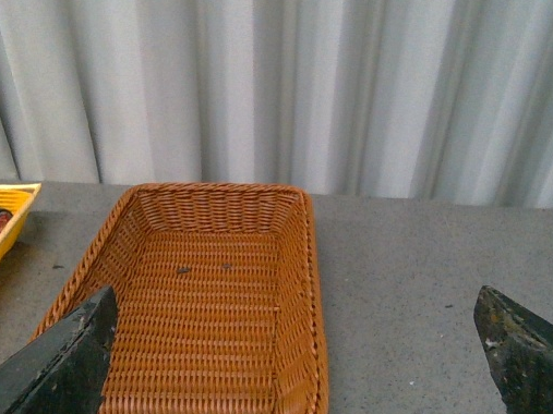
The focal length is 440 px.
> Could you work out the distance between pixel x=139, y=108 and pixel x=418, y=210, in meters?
Best guess: 0.456 meters.
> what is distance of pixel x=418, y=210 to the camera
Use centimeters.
About 68.4 centimeters.
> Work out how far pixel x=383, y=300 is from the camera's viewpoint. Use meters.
Its depth is about 0.504 meters.
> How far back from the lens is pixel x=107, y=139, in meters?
It's about 0.690 meters away.
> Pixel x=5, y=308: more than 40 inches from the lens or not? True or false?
False
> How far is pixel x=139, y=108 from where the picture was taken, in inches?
25.4 inches, roughly.
